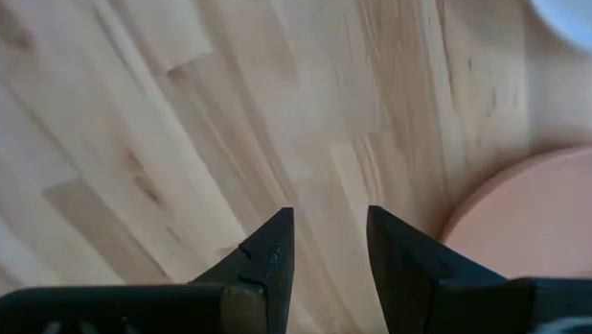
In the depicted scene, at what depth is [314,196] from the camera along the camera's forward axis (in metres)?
0.240

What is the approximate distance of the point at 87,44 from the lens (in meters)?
0.192

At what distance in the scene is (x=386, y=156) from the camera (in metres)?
0.223

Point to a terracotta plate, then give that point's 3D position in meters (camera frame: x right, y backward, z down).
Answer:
(536, 220), at (0.196, -0.246, 0.043)

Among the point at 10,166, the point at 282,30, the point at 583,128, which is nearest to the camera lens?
the point at 282,30

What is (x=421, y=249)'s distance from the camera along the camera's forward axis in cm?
7.3

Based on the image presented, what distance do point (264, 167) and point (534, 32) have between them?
0.190m

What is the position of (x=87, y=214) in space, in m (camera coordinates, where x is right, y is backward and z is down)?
(-0.169, -0.254, 0.038)

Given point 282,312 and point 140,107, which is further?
point 140,107

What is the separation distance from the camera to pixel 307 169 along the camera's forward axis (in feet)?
0.753

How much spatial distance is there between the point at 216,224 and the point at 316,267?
0.315 feet

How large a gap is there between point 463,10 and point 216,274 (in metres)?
0.197

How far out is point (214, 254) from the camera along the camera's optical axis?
27.2 centimetres

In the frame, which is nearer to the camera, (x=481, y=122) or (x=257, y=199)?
(x=481, y=122)

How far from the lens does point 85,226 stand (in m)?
0.260

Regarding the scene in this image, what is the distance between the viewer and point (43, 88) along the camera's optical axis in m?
0.206

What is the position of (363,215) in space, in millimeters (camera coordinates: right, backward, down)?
(54, -248, 39)

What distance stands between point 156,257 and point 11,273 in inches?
5.48
